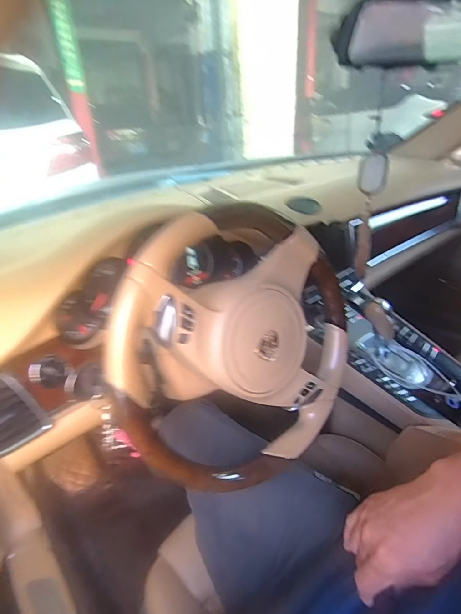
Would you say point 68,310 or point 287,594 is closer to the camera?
point 287,594

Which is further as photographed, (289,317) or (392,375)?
(392,375)

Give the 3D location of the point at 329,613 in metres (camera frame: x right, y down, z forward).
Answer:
(0.110, 0.341, 0.377)

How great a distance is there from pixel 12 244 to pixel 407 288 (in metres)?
1.30

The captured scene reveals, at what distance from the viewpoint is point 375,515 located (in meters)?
0.35

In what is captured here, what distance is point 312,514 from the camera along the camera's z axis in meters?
0.48

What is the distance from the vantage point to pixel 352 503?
0.50 metres

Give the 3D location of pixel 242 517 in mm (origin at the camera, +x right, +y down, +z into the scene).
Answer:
(17, 309, 507)

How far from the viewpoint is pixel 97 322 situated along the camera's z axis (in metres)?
0.58

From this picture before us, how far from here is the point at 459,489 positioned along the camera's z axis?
0.33 meters

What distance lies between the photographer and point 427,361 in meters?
0.77

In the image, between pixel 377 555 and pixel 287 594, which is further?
pixel 287 594

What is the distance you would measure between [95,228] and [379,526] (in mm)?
532

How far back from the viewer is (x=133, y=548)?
2.724 ft

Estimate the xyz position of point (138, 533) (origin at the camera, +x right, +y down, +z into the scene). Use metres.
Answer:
(-0.232, 0.567, 0.859)

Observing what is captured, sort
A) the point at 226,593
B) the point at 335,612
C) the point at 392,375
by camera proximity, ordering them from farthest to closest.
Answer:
the point at 392,375, the point at 226,593, the point at 335,612

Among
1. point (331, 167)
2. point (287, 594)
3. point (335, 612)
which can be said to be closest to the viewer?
point (335, 612)

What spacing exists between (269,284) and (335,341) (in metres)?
0.17

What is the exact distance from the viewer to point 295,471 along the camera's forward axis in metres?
0.53

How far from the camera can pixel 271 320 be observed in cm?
45.8

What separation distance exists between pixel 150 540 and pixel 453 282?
1.27 meters

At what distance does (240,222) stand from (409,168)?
91.3cm

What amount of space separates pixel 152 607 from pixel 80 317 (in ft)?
1.44
